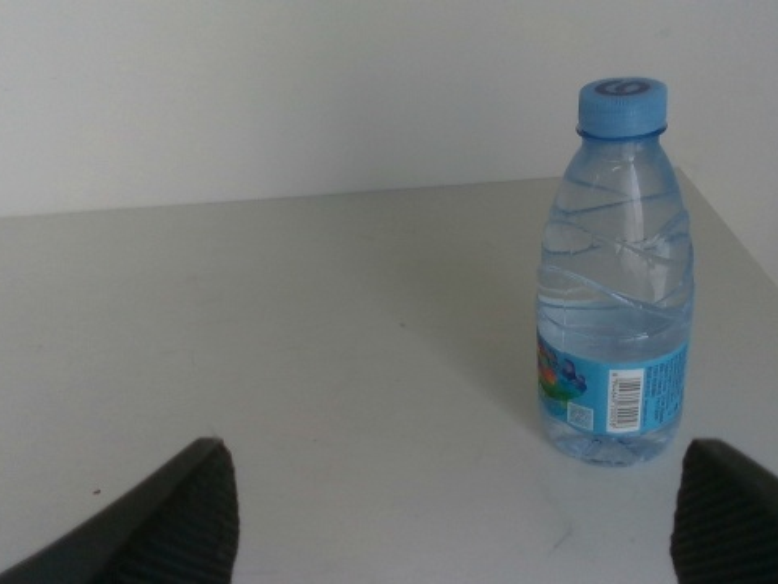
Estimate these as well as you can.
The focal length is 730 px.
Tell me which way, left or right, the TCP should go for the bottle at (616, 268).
right

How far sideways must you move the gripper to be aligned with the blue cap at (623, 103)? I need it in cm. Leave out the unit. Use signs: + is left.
-6.5

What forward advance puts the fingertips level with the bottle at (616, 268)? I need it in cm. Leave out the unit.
17.8

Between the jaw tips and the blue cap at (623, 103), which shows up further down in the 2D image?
the jaw tips

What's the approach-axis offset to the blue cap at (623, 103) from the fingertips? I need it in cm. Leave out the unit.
17.0

